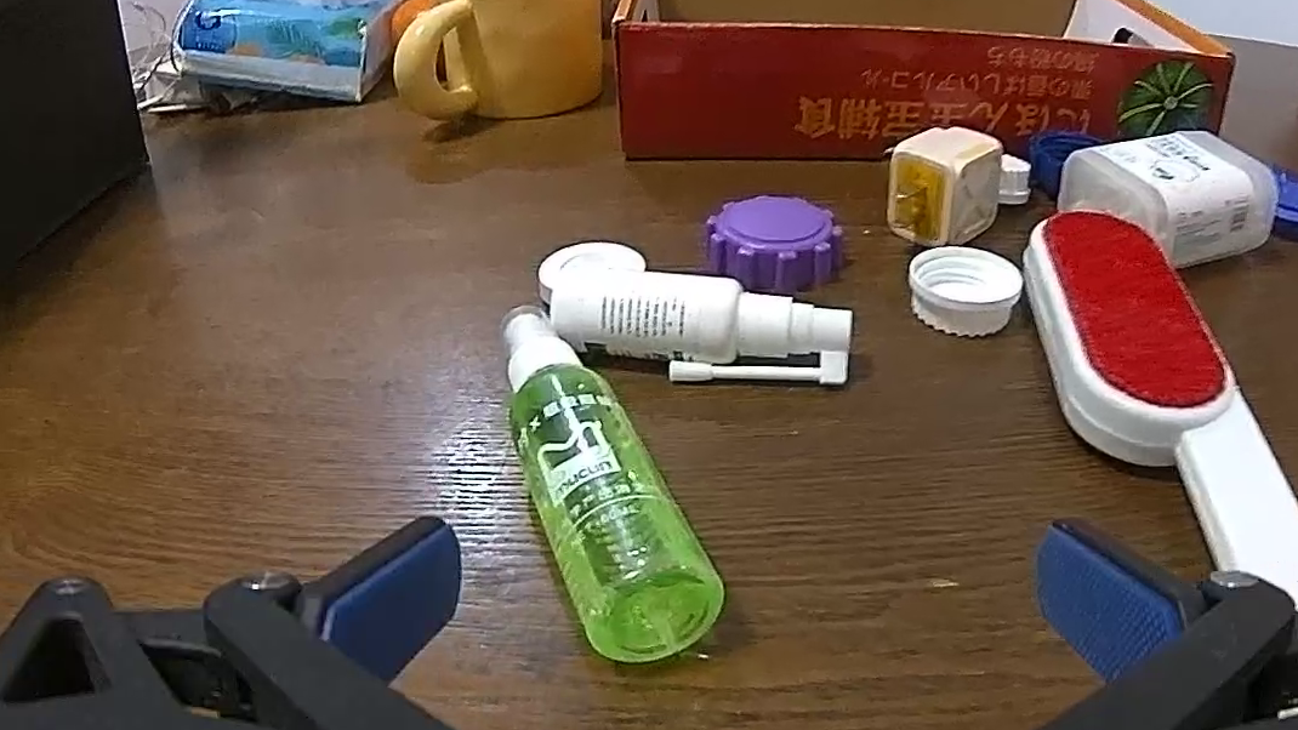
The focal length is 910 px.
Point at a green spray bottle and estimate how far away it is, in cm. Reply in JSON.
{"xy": [643, 586], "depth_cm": 18.3}
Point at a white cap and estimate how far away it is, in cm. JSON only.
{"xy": [960, 290], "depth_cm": 31.5}
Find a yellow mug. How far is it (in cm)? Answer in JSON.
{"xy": [508, 39], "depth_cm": 47.4}
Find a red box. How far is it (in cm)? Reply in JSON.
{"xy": [738, 55], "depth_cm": 41.8}
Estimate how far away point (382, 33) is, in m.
0.549
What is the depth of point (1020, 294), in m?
0.317
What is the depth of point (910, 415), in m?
0.278
